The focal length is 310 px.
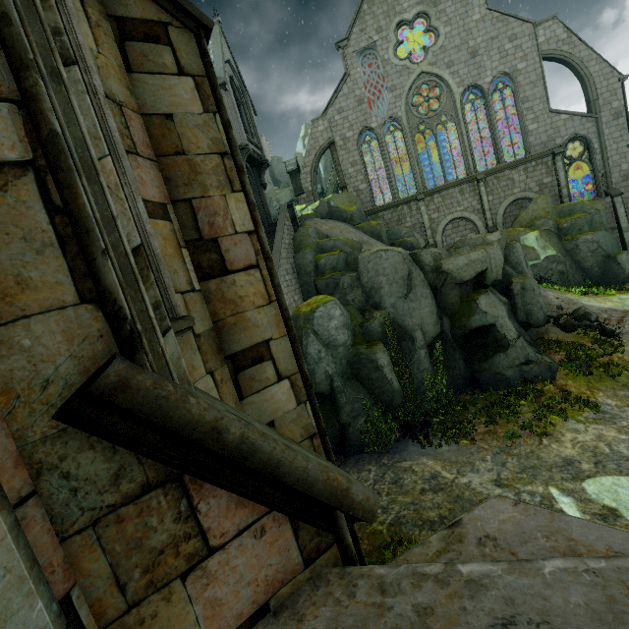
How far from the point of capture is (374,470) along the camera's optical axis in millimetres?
12484

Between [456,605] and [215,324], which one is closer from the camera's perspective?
[456,605]

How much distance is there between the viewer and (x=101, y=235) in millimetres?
1477

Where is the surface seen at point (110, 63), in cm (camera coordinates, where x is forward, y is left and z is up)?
(301, 195, 240)

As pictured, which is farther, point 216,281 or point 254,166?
point 254,166

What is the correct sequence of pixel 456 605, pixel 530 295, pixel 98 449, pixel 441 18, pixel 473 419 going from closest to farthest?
pixel 98 449, pixel 456 605, pixel 473 419, pixel 530 295, pixel 441 18

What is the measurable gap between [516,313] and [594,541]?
18082 millimetres

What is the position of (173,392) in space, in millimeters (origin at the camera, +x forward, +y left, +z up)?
(1482, 665, -368)

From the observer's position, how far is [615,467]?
945cm

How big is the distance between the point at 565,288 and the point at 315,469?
25.5 metres

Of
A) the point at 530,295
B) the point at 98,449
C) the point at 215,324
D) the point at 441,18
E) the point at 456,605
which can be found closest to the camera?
the point at 98,449

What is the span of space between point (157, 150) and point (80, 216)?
2444 millimetres

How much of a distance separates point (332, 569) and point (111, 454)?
1.47 metres

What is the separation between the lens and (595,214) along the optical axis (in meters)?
23.0

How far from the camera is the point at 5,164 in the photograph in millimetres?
1285

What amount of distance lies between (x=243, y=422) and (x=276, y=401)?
89.6 inches

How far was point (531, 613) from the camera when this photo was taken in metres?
1.43

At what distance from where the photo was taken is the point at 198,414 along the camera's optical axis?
1524mm

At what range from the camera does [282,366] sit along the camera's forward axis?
156 inches

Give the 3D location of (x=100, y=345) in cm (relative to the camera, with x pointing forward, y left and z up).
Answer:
(143, 97, -14)

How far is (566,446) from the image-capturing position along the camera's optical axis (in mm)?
10742

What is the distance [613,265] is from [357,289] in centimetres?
1964

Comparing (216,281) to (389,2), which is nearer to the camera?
(216,281)
